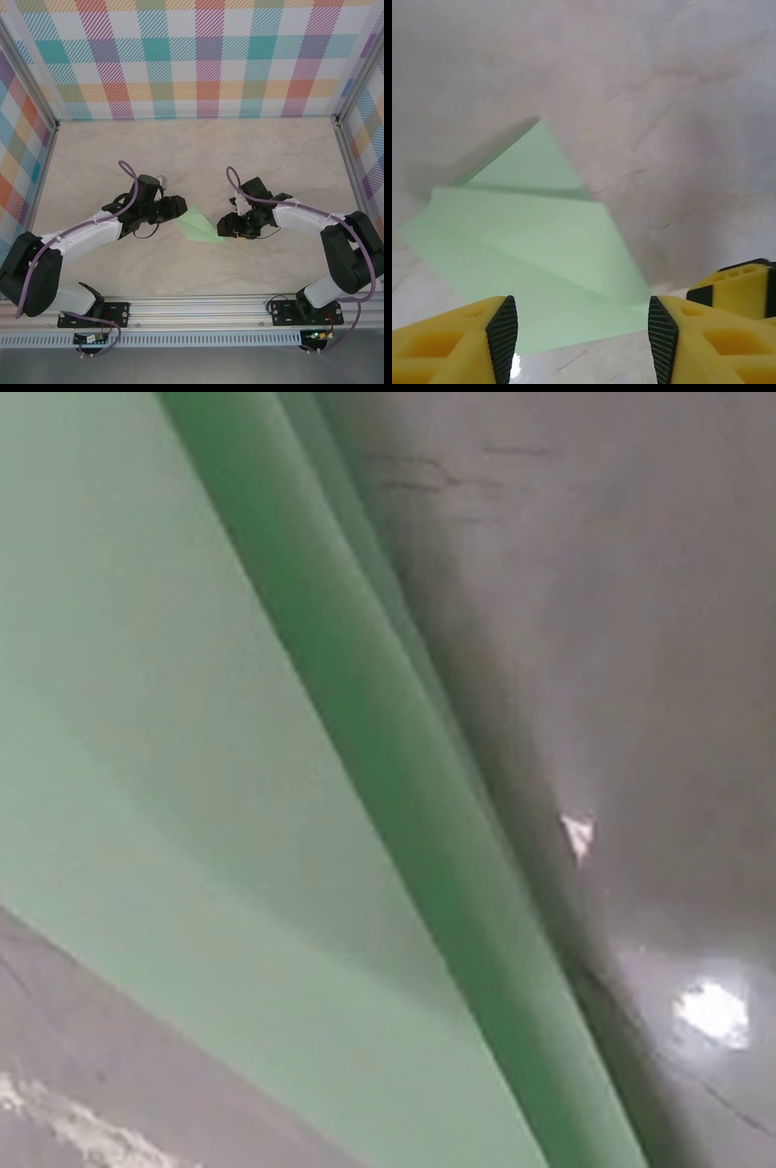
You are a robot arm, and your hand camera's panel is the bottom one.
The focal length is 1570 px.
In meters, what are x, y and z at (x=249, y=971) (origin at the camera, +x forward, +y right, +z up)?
(0.134, -0.012, -0.016)

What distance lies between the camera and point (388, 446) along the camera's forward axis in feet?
0.364

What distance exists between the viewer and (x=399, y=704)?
0.117 metres

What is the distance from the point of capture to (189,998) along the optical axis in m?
0.139

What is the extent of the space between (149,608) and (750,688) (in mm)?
51

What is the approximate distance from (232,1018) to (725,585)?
60 mm

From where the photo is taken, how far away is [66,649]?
0.134m

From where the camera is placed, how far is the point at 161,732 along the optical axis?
0.431ft

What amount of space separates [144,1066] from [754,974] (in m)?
0.062

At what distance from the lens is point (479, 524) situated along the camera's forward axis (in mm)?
109

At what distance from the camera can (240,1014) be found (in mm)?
136

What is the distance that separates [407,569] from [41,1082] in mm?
70

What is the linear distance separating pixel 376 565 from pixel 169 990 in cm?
4.7

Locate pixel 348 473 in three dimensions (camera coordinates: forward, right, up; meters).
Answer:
(0.114, -0.003, 0.022)

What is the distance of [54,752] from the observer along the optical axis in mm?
139

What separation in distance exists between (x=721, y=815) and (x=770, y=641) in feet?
0.042

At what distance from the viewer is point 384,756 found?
4.70 inches

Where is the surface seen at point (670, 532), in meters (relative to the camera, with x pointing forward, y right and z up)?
(0.101, 0.018, 0.016)
